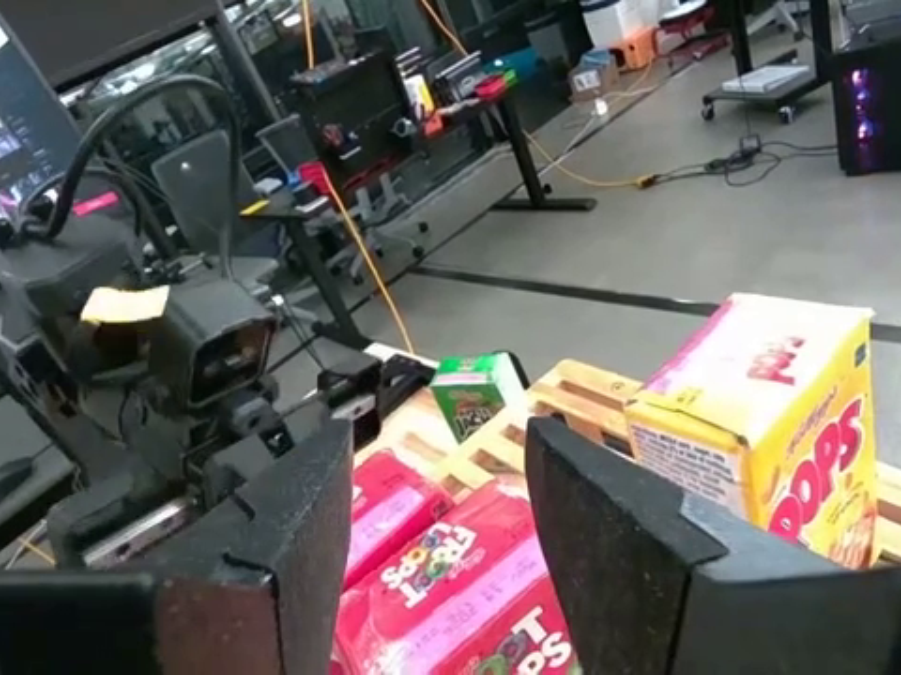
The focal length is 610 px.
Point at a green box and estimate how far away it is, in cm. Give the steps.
Pixel: (475, 383)
Edge pixels: (439, 407), (515, 369)
Apparent span = sqrt((515 - 439)^2 + (407 - 369)^2) = 85 px
Physical span ≈ 8.1 cm
Depth = focal length * physical span / apparent span = 610 * 8.1 / 85 = 58.1 cm
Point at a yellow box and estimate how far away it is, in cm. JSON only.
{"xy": [749, 413], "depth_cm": 17.3}
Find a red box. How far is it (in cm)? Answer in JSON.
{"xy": [455, 612], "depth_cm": 16.0}
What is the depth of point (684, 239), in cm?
255.7
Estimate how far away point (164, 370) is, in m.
0.286
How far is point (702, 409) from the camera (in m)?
0.180
